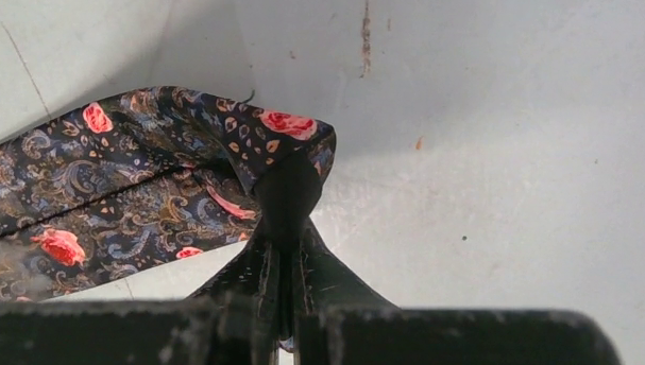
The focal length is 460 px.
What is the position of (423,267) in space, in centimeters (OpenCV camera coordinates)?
(4.0, 3.4, 18.7)

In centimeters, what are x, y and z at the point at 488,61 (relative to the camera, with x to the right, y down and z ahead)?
(5.1, -3.8, 14.5)

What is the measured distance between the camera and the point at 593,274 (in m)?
0.187

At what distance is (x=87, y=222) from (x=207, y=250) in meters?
0.049

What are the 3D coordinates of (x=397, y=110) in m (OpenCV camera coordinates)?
(0.025, -0.024, 0.154)

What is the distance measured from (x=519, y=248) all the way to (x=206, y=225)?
119mm

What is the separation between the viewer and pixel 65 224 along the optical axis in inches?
6.84

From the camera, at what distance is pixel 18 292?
0.190 meters

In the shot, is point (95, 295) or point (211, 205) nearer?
point (211, 205)

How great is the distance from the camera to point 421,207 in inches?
6.79

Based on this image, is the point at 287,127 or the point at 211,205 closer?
the point at 287,127

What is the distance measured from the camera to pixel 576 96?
0.494 feet

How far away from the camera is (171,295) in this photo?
0.196 metres

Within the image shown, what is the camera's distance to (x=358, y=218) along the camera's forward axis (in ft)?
0.574

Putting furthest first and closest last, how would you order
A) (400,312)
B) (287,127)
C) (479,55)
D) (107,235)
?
(107,235) → (479,55) → (287,127) → (400,312)

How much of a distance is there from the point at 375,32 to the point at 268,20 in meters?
0.033

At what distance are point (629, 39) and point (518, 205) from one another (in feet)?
0.206

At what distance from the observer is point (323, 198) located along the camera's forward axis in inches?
6.73

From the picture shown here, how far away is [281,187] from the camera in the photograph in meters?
0.122

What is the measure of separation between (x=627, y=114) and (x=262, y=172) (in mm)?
120

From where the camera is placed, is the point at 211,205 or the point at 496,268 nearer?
the point at 211,205

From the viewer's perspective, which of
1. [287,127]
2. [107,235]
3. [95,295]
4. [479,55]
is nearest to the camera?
[287,127]

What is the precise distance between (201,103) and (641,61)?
5.26 inches
